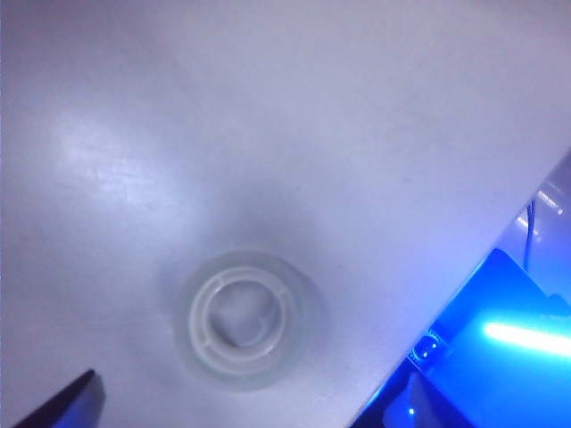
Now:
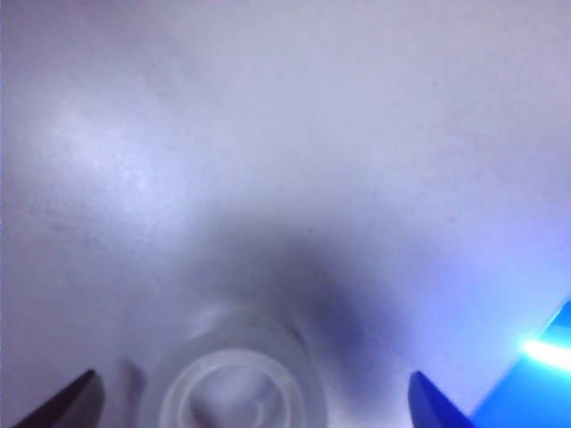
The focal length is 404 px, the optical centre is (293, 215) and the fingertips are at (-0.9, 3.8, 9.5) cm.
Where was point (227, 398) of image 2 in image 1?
[238, 318]
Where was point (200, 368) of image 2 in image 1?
[218, 283]
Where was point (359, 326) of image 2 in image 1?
[330, 259]
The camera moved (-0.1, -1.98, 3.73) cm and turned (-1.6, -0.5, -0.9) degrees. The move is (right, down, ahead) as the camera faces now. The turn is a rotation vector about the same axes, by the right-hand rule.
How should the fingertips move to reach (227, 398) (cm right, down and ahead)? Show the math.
Same point in image 1: (238, 318)
Lens distortion: small
With the camera's turn undone = (238, 318) rotated by (1.6, 0.5, 0.9) degrees = (240, 305)
Shift in y = 305 - 398 = -93 px
Pixels from centre = 305 - 215 = 90 px
Depth = (focal length · move down - pixels from centre · move ahead) / shift = (404 · (-1.98) - 90 · 3.73) / (-93) = (-799.92 - 335.7) / (-93) = -1135.62 / (-93) = 12.2 cm
Right of the camera = (x - centre x) · depth / focal length = (227 - 293) · 12.2 / 404 = -2.0 cm
Down from the camera = (y - centre y) · depth / focal length = (398 - 215) · 12.2 / 404 = 5.5 cm
From the fingertips = (right, down, depth) - fingertips = (-2.0, 5.5, 12.2) - (-0.9, 3.8, 9.5) = (-1.1, 1.7, 2.7) cm
Would closing now pinch that exact spot? no
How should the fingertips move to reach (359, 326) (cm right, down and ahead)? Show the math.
Same point in image 1: (330, 259)
Lens distortion: small
With the camera's turn undone = (330, 259) rotated by (1.6, 0.5, 0.9) degrees = (333, 248)
Shift in y = 248 - 326 = -78 px
Pixels from centre = 248 - 215 = 33 px
Depth = (focal length · move down - pixels from centre · move ahead) / shift = (404 · (-1.98) - 33 · 3.73) / (-78) = (-799.92 - 123.09) / (-78) = -923.01 / (-78) = 11.8 cm
Right of the camera = (x - centre x) · depth / focal length = (359 - 293) · 11.8 / 404 = 1.9 cm
Down from the camera = (y - centre y) · depth / focal length = (326 - 215) · 11.8 / 404 = 3.2 cm
From the fingertips = (right, down, depth) - fingertips = (1.9, 3.2, 11.8) - (-0.9, 3.8, 9.5) = (2.8, -0.6, 2.3) cm
Would closing now pinch that exact spot? no
